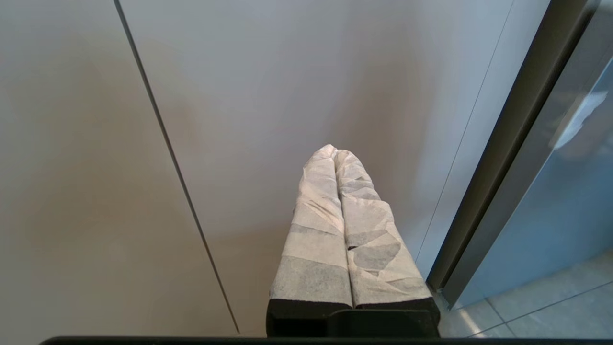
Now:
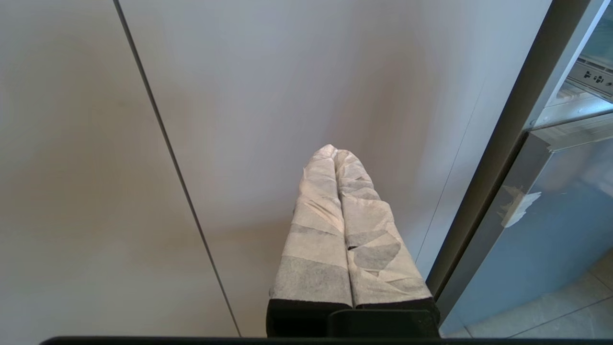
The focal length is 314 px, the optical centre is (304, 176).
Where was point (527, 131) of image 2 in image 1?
[596, 2]
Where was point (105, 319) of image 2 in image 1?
[34, 244]
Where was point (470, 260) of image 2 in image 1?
[503, 201]
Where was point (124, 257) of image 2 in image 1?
[44, 136]
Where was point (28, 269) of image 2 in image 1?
out of view
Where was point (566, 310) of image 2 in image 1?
[601, 281]
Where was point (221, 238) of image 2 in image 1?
[186, 125]
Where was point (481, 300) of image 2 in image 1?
[508, 261]
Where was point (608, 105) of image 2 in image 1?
out of view
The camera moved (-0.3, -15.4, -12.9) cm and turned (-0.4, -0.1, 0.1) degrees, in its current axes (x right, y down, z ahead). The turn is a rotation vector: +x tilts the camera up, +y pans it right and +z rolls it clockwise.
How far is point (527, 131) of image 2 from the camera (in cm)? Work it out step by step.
Same point in image 1: (596, 2)
Lens distortion: small
With the camera's turn undone = (596, 2) rotated by (0.4, 0.1, -0.1) degrees = (598, -2)
Parallax in y = -2 - 131 = -133 px
Pixels from centre = -2 - 176 = -178 px
Depth = (focal length * move down - pixels from centre * move ahead) / parallax = (314 * (-15.4) - (-178) * (-12.9)) / (-133) = (-4835.6 - 2296.2) / (-133) = -7131.8 / (-133) = 53.6 cm
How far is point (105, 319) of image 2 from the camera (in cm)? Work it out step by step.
Same point in image 1: (34, 244)
Lens distortion: small
With the camera's turn undone = (34, 244) rotated by (0.4, 0.1, -0.1) degrees = (35, 242)
Parallax in y = 242 - 319 = -77 px
Pixels from centre = 242 - 176 = 66 px
Depth = (focal length * move down - pixels from centre * move ahead) / parallax = (314 * (-15.4) - 66 * (-12.9)) / (-77) = (-4835.6 - (-851.4)) / (-77) = -3984.2 / (-77) = 51.7 cm
